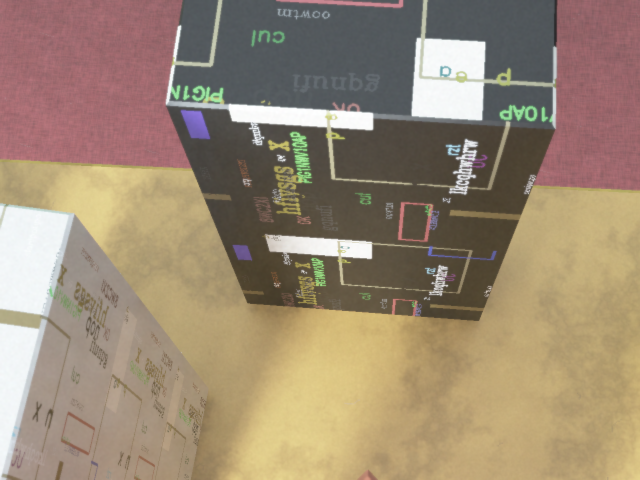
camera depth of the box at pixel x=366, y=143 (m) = 0.238
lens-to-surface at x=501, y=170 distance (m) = 0.246
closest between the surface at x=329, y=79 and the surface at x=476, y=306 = surface at x=329, y=79
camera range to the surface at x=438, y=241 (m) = 0.298
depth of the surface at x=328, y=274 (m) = 0.339
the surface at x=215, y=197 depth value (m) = 0.281
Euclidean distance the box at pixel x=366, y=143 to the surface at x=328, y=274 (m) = 0.107
